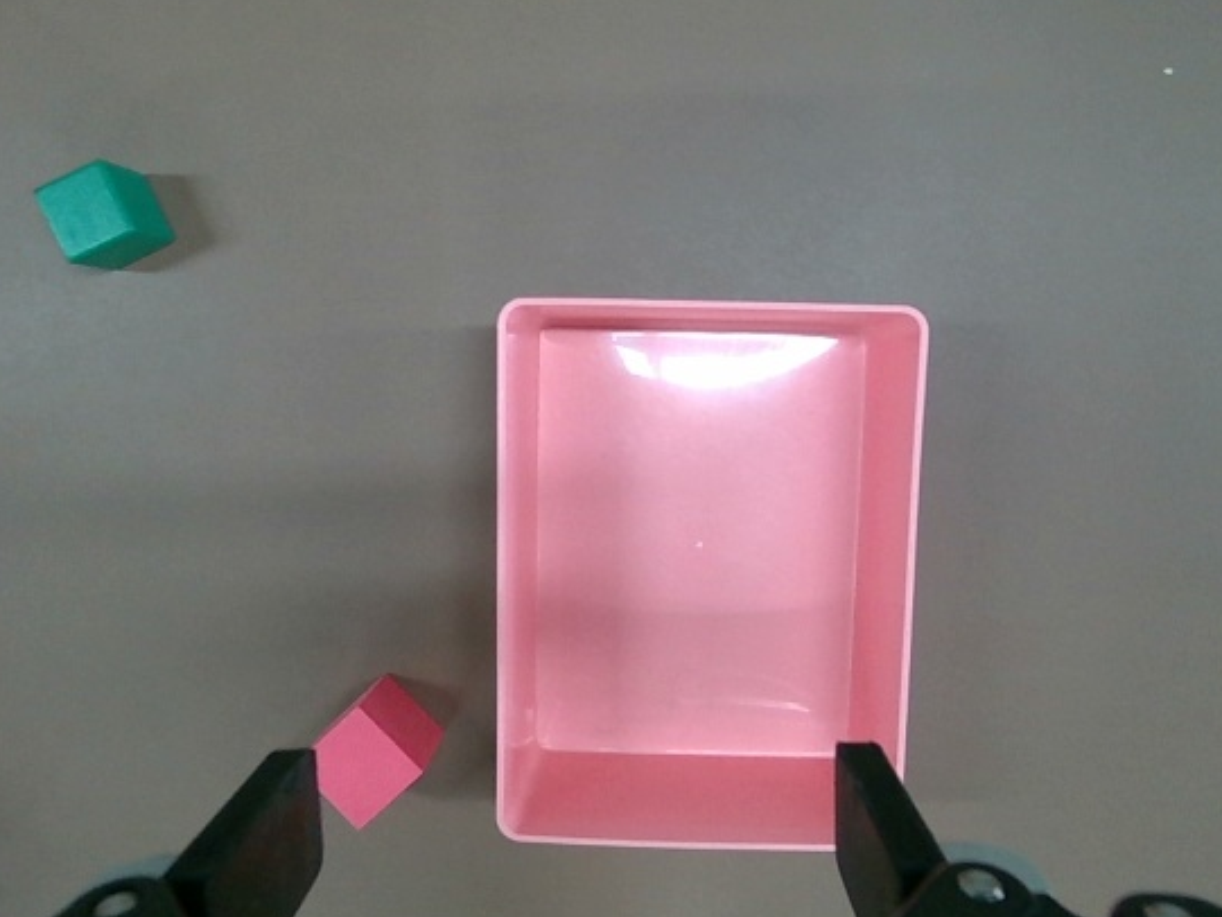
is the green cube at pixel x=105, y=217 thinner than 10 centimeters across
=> yes
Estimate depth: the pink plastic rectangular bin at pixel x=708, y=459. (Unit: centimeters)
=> about 58.9 centimeters
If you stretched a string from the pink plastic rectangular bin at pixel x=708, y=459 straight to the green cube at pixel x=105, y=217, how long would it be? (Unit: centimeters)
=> about 41.0 centimeters
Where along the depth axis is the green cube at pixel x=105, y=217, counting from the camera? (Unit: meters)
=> about 0.538 meters
